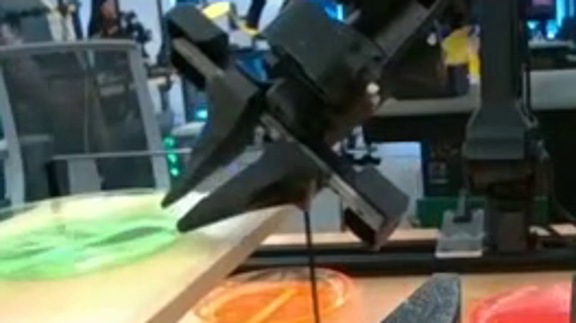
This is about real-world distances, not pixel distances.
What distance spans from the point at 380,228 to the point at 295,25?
0.420 ft

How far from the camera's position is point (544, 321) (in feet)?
1.90

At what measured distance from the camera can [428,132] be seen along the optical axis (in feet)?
3.63

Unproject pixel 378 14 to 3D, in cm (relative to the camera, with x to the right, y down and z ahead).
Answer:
(5.8, -9.3, 44.7)

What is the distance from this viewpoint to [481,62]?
0.71 meters

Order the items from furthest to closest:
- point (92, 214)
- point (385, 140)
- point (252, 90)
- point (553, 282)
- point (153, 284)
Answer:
point (385, 140) → point (553, 282) → point (92, 214) → point (252, 90) → point (153, 284)

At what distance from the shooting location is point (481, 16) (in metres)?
0.70

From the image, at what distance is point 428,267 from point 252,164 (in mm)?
390

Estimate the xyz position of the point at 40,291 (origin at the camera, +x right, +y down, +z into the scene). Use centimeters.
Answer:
(-11.7, 6.4, 37.9)

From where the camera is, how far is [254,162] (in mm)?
430

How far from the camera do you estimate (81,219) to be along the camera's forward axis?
0.52 m

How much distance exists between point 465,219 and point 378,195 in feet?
1.55

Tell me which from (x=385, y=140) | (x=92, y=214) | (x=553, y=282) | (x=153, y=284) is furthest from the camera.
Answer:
(x=385, y=140)

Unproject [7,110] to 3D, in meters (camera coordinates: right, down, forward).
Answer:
(-0.848, -0.156, 2.474)

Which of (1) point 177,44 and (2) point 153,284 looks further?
(1) point 177,44

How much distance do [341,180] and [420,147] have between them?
739 millimetres

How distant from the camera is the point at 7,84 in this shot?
2459mm

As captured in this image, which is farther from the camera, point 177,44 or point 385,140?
point 385,140

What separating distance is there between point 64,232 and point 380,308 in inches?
12.28

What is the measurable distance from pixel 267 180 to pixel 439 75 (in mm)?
158

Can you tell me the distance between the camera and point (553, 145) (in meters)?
1.03

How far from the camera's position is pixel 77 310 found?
343 millimetres
